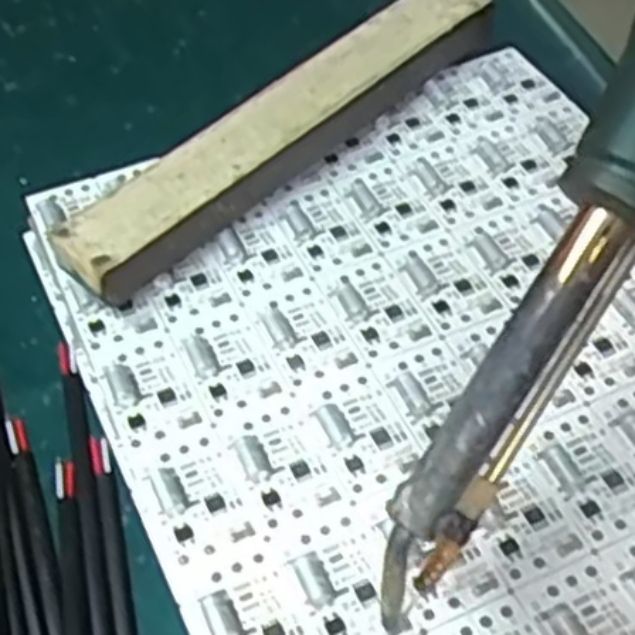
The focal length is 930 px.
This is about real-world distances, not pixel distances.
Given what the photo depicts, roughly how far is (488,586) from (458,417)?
58mm

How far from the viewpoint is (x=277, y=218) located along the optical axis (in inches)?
12.89

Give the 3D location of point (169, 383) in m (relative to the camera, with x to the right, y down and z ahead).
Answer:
(-0.045, 0.020, 0.281)

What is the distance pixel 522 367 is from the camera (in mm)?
206

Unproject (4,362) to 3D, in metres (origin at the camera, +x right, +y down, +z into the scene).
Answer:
(-0.103, 0.015, 0.304)

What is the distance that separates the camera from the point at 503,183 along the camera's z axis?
0.335 metres

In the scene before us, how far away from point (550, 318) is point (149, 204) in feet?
0.472

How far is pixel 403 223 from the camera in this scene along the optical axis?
1.059ft

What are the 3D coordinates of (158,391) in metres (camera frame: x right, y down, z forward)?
(-0.048, 0.023, 0.279)

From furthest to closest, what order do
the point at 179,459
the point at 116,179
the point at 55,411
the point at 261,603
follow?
1. the point at 116,179
2. the point at 55,411
3. the point at 179,459
4. the point at 261,603

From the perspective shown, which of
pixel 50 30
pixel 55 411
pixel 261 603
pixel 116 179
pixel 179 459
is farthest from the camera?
pixel 50 30

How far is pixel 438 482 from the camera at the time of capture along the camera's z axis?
0.677 ft

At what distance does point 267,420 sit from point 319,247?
71mm

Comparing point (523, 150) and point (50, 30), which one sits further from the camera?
point (50, 30)

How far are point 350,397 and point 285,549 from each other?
53mm

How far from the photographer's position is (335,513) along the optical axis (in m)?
0.253

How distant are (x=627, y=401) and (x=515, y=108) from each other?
13.6cm

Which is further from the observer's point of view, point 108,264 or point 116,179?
point 116,179

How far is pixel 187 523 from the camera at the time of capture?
25.0 cm

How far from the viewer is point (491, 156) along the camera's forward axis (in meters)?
0.343

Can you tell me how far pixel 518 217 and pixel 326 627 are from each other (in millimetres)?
161

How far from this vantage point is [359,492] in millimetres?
257

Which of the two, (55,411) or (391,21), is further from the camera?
(391,21)
